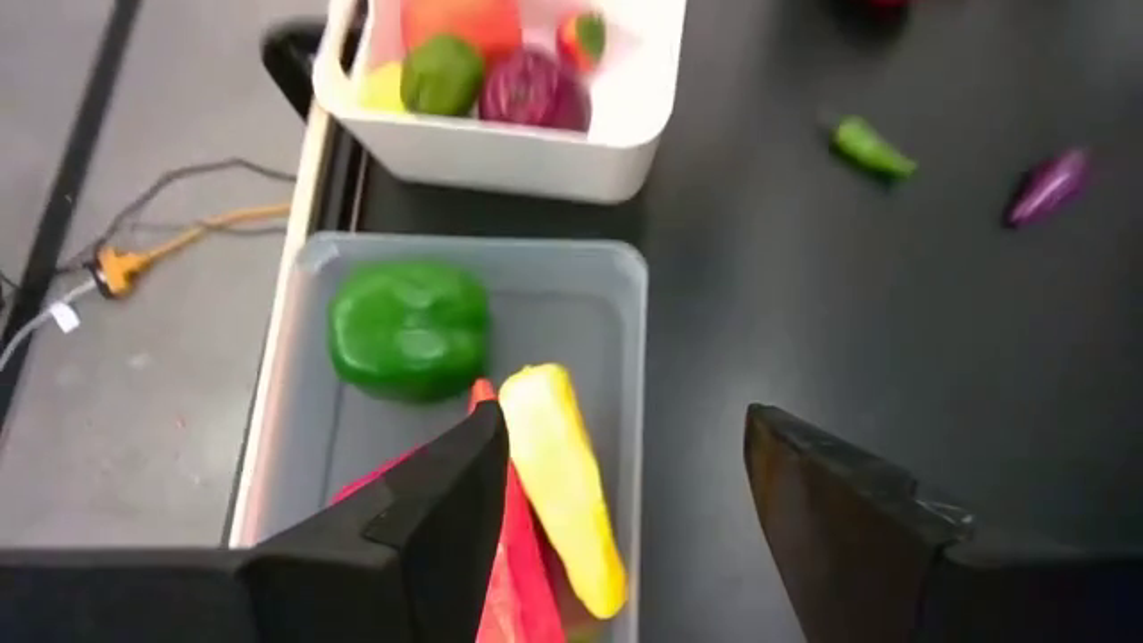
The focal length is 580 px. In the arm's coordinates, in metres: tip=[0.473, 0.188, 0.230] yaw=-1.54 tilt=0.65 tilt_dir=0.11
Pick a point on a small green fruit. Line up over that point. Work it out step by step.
Small green fruit: pixel (440, 72)
Going straight down, the gripper lands at: (622, 478)
Gap right in the picture ≈ -0.091 m
Gap up in the picture ≈ 0.205 m
Picture right, in the arm's axes = (cos(yaw), sin(yaw)) = (cos(-1.54), sin(-1.54)) = (0.031, -1.000)
Picture up, in the arm's axes = (-sin(yaw), cos(yaw)) = (1.000, 0.031)
Move = gap right × picture right + gap up × picture up = -0.091 × (0.031, -1.000) + 0.205 × (1.000, 0.031) = (0.202, 0.097) m
Target = tip + move = (0.473, 0.188) + (0.202, 0.097) = (0.675, 0.285) m
Distance to move = √(0.202² + 0.097²) = 0.224 m
Lined up before the move (within 0.02 m)? 0.224 ≥ 0.02, so no
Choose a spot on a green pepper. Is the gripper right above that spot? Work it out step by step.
Green pepper: pixel (409, 329)
Going straight down, the gripper lands at: (622, 478)
Gap right in the picture ≈ -0.103 m
Gap up in the picture ≈ 0.069 m
Picture right, in the arm's axes = (cos(yaw), sin(yaw)) = (cos(-1.54), sin(-1.54)) = (0.031, -1.000)
Picture up, in the arm's axes = (-sin(yaw), cos(yaw)) = (1.000, 0.031)
Move = gap right × picture right + gap up × picture up = -0.103 × (0.031, -1.000) + 0.069 × (1.000, 0.031) = (0.066, 0.105) m
Target = tip + move = (0.473, 0.188) + (0.066, 0.105) = (0.539, 0.293) m
Distance to move = √(0.066² + 0.105²) = 0.124 m
Lined up (within 0.02 m)? 0.124 ≥ 0.02, so no
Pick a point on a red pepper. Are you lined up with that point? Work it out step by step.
Red pepper: pixel (515, 570)
Going straight down, the gripper lands at: (622, 478)
Gap right in the picture ≈ -0.049 m
Gap up in the picture ≈ -0.042 m
Picture right, in the arm's axes = (cos(yaw), sin(yaw)) = (cos(-1.54), sin(-1.54)) = (0.031, -1.000)
Picture up, in the arm's axes = (-sin(yaw), cos(yaw)) = (1.000, 0.031)
Move = gap right × picture right + gap up × picture up = -0.049 × (0.031, -1.000) + (-0.042) × (1.000, 0.031) = (-0.044, 0.048) m
Target = tip + move = (0.473, 0.188) + (-0.044, 0.048) = (0.429, 0.236) m
Distance to move = √((-0.044)² + 0.048²) = 0.065 m
Lined up (within 0.02 m)? 0.065 ≥ 0.02, so no
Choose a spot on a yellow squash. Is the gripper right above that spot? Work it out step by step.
Yellow squash: pixel (563, 483)
Going straight down, the gripper lands at: (622, 478)
Gap right in the picture ≈ -0.027 m
Gap up in the picture ≈ -0.003 m
Picture right, in the arm's axes = (cos(yaw), sin(yaw)) = (cos(-1.54), sin(-1.54)) = (0.031, -1.000)
Picture up, in the arm's axes = (-sin(yaw), cos(yaw)) = (1.000, 0.031)
Move = gap right × picture right + gap up × picture up = -0.027 × (0.031, -1.000) + (-0.003) × (1.000, 0.031) = (-0.004, 0.027) m
Target = tip + move = (0.473, 0.188) + (-0.004, 0.027) = (0.469, 0.215) m
Distance to move = √((-0.004)² + 0.027²) = 0.027 m
Lined up (within 0.02 m)? 0.027 ≥ 0.02, so no
